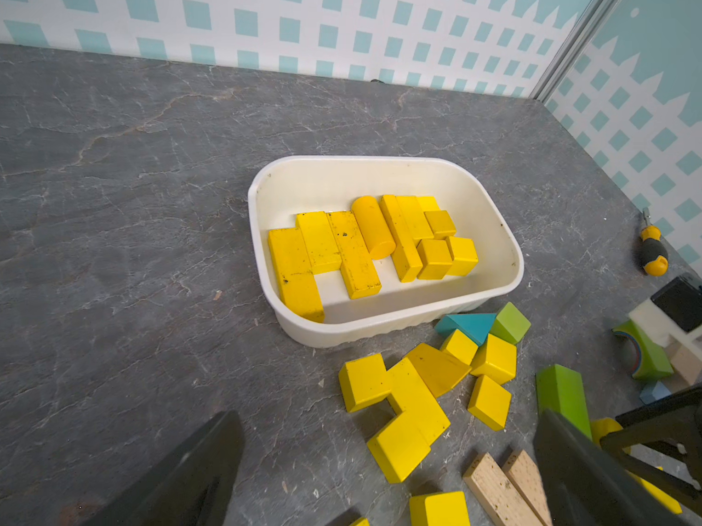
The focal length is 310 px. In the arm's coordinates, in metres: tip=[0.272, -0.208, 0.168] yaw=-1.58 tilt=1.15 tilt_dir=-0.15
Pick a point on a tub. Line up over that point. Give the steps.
Tub: pixel (270, 189)
Spot straight below the gripper: (316, 475)
Error right in the image: about -0.075 m
Error up in the image: about 0.192 m
Image right, in the arm's axes = (cos(yaw), sin(yaw)) = (cos(-1.58), sin(-1.58)) = (-0.009, -1.000)
Image up, in the arm's axes = (-sin(yaw), cos(yaw)) = (1.000, -0.009)
Move = error right * image right + error up * image up = -0.075 * (-0.009, -1.000) + 0.192 * (1.000, -0.009) = (0.193, 0.073) m
Target = tip + move = (0.272, -0.208) + (0.193, 0.073) = (0.465, -0.135) m
Length of the move = sqrt(0.193^2 + 0.073^2) = 0.206 m
Already lined up (within 0.02 m)? 0.206 >= 0.02, so no
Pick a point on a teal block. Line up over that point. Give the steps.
Teal block: pixel (466, 323)
Spot straight below the gripper: (316, 475)
Error right in the image: about 0.118 m
Error up in the image: about 0.111 m
Image right, in the arm's axes = (cos(yaw), sin(yaw)) = (cos(-1.58), sin(-1.58)) = (-0.009, -1.000)
Image up, in the arm's axes = (-sin(yaw), cos(yaw)) = (1.000, -0.009)
Move = error right * image right + error up * image up = 0.118 * (-0.009, -1.000) + 0.111 * (1.000, -0.009) = (0.110, -0.119) m
Target = tip + move = (0.272, -0.208) + (0.110, -0.119) = (0.382, -0.327) m
Length of the move = sqrt(0.110^2 + (-0.119)^2) = 0.162 m
Already lined up (within 0.02 m)? 0.162 >= 0.02, so no
